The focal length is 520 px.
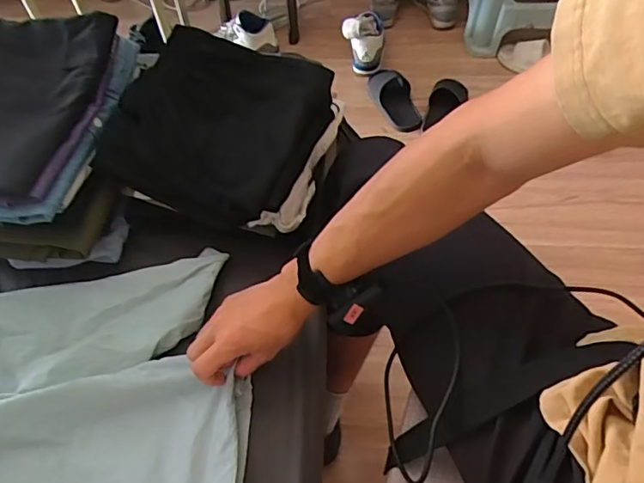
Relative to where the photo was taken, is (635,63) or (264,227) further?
(264,227)

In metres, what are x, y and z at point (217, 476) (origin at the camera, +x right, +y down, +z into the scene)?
(-0.105, 0.237, 0.527)

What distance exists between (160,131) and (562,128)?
50.1 centimetres

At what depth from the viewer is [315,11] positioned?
1.835 m

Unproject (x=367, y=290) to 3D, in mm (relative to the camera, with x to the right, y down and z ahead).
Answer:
(47, 50, 539)

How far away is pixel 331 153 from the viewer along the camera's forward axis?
801 millimetres

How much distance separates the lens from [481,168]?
15.62 inches

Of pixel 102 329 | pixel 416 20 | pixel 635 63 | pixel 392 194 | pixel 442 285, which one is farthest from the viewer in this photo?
pixel 416 20

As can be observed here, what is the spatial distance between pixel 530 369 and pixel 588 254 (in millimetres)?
851

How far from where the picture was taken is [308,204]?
701 mm

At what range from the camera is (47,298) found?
2.193 ft

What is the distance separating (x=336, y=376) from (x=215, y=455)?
1.080 ft

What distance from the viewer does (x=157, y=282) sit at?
66.7cm

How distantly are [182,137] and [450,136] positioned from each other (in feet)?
1.273

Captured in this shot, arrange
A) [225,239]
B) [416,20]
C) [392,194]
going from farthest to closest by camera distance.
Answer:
1. [416,20]
2. [225,239]
3. [392,194]

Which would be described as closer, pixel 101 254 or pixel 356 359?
pixel 101 254

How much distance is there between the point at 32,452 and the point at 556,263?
1.062 metres

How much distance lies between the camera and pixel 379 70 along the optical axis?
5.176 feet

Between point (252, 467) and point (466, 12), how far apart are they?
1557 mm

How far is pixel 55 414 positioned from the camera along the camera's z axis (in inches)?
22.18

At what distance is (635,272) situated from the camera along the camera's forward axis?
114.2 cm

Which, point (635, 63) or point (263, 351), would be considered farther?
point (263, 351)

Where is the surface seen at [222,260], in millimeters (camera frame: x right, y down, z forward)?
(-126, 25, 666)
